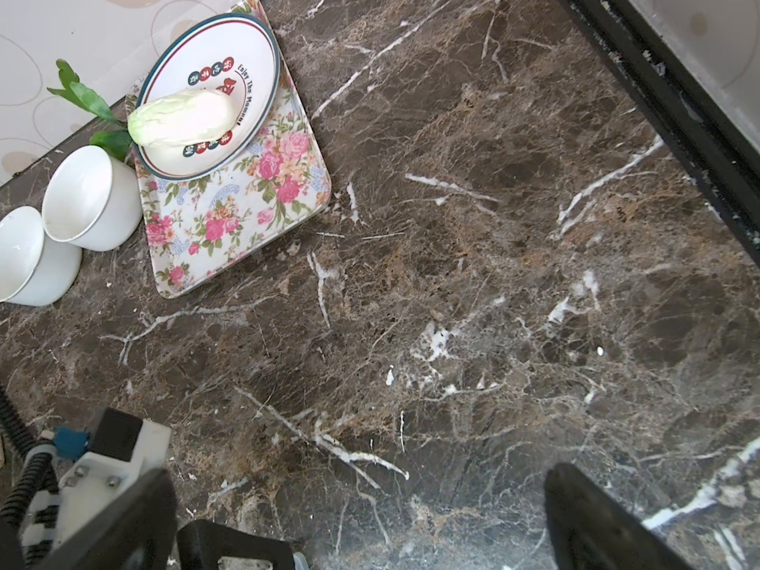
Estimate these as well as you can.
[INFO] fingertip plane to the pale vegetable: 35.3 cm.
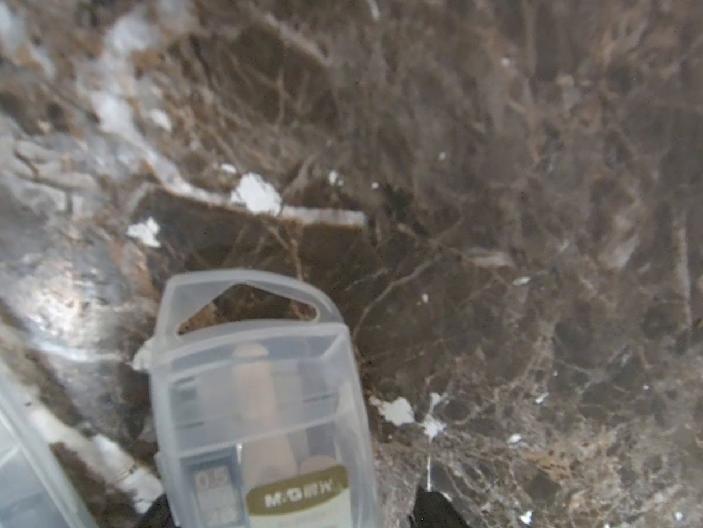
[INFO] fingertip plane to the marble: 2.7 cm.
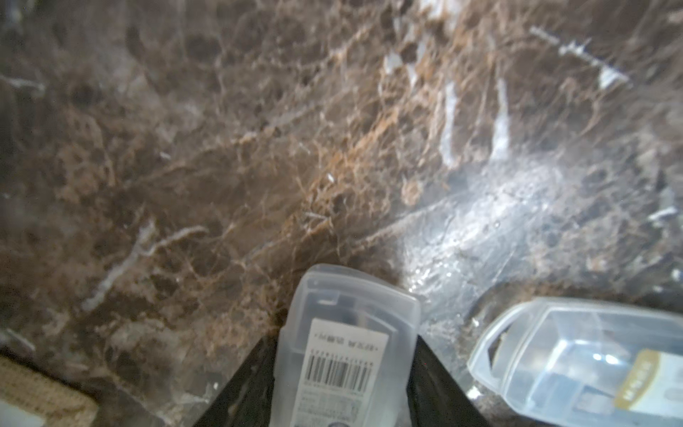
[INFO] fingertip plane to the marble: 1.7 cm.
